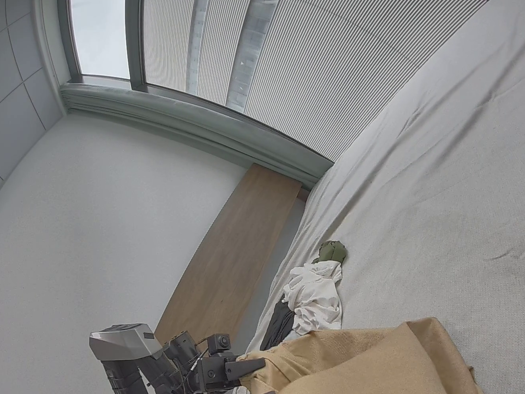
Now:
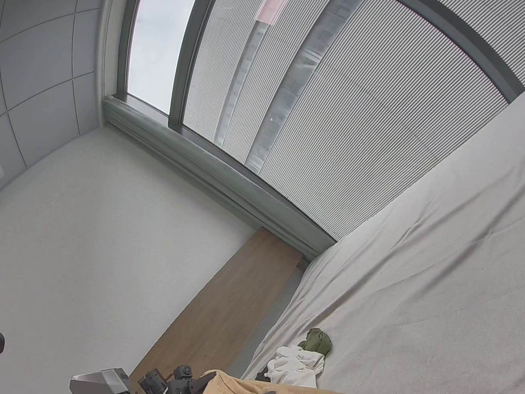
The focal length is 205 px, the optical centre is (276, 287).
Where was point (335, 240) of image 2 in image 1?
[332, 161]
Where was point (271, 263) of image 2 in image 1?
[271, 197]
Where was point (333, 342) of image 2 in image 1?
[347, 248]
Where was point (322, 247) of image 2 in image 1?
[321, 171]
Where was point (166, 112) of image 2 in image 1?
[126, 78]
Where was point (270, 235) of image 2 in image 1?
[264, 170]
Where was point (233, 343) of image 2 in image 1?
[247, 284]
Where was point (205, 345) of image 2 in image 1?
[219, 291]
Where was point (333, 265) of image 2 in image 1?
[335, 182]
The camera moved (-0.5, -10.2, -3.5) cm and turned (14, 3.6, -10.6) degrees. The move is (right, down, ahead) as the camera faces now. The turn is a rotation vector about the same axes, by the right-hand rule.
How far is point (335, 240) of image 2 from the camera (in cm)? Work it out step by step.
Match in image 1: (332, 161)
Lens distortion: too large to triangulate
Depth ≈ 142.1 cm
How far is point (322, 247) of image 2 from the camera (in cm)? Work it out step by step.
Match in image 1: (321, 171)
Lens distortion: too large to triangulate
Depth ≈ 143.0 cm
